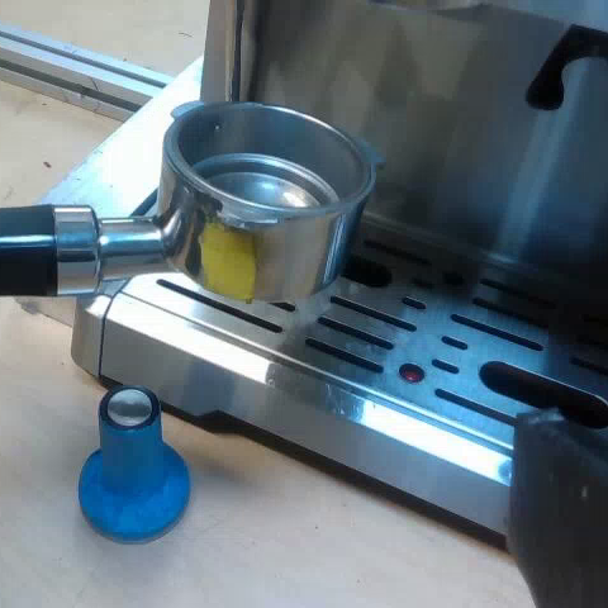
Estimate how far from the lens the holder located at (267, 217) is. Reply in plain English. Around 7.7 inches.
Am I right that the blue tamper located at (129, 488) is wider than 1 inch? Yes.
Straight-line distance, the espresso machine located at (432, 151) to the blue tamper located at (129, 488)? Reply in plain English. They're about 8.4 inches apart.
